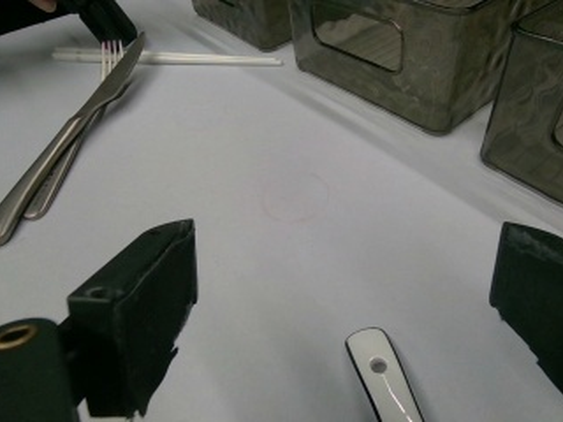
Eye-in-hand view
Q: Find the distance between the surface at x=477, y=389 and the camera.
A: 13.6 cm.
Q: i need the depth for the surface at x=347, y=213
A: 20.4 cm.
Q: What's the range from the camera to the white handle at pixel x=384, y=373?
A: 13.6 cm.
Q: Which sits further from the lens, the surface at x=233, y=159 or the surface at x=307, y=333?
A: The surface at x=233, y=159.
